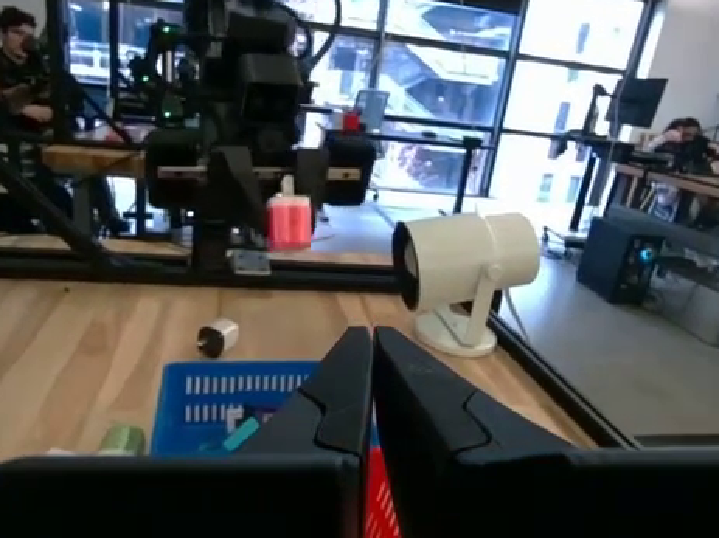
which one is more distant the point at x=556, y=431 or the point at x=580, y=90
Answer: the point at x=580, y=90
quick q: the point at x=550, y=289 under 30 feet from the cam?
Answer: yes
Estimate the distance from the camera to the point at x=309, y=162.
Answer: about 1.3 feet
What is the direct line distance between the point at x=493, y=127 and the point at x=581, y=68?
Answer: about 2.9 feet
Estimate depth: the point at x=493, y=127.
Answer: about 14.8 feet
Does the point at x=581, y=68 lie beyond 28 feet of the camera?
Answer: no
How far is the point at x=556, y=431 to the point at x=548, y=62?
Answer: about 15.0 feet
